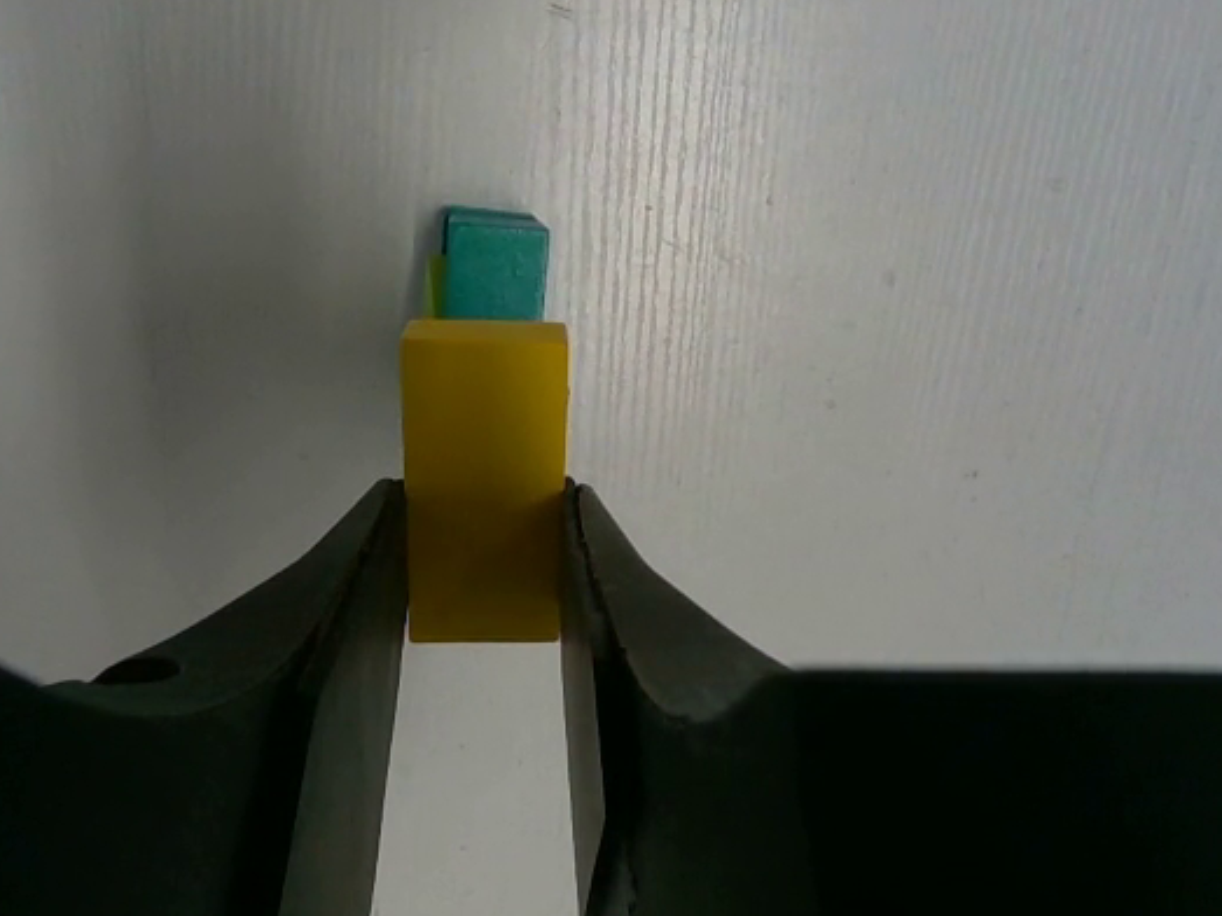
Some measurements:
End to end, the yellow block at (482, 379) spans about fifty-three millimetres.
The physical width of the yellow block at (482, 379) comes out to twenty-five millimetres.
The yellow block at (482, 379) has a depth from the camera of one hundred thirty-eight millimetres.
